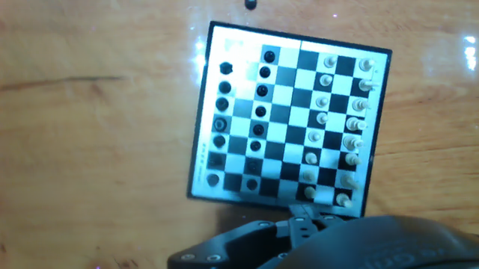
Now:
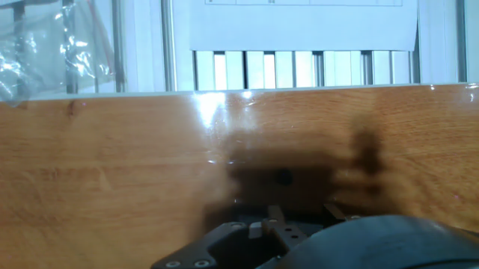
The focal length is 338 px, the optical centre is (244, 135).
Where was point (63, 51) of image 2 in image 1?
out of view
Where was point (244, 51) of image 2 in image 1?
out of view
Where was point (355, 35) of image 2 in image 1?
out of view
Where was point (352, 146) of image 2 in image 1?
out of view
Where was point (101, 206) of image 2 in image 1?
[110, 22]
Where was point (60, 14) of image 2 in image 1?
out of view
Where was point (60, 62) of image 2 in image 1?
out of view
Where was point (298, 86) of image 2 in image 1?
out of view
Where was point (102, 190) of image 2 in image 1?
[111, 10]
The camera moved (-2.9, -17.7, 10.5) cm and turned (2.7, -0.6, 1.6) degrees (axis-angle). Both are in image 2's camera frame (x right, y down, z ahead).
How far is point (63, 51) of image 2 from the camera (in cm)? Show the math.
Same point in image 1: out of view, so can't triangulate
Depth by eye ≈ 30.4 cm
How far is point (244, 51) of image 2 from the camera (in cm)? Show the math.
Same point in image 1: out of view, so can't triangulate
Depth by eye ≈ 31.5 cm
